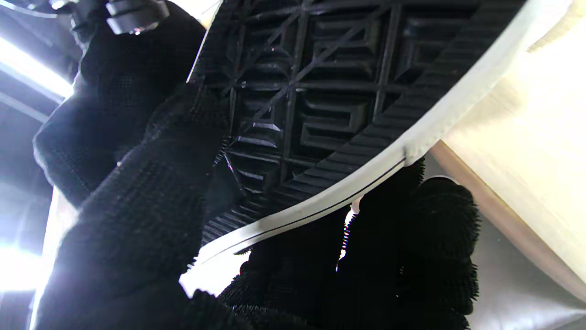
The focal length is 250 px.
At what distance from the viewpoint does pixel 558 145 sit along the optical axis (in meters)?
0.249

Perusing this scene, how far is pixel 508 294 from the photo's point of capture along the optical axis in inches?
14.01

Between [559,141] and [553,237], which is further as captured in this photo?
[553,237]

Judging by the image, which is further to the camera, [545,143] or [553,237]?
[553,237]

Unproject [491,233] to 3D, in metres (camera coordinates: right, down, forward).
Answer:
(0.326, 0.092, 0.395)

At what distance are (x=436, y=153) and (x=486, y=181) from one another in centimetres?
9.8

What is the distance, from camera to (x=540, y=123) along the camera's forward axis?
25.6cm

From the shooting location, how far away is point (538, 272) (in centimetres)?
35.3

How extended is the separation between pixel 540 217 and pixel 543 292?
0.112 m

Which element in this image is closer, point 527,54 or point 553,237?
point 527,54

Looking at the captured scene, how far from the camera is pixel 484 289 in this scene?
14.52 inches

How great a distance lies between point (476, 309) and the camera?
363 mm

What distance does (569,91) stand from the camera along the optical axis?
8.31 inches

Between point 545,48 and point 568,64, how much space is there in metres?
0.022

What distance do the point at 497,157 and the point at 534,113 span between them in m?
0.106

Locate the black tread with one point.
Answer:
[321, 92]

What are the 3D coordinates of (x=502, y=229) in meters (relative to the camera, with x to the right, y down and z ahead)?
(0.338, 0.084, 0.387)

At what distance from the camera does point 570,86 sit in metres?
0.209
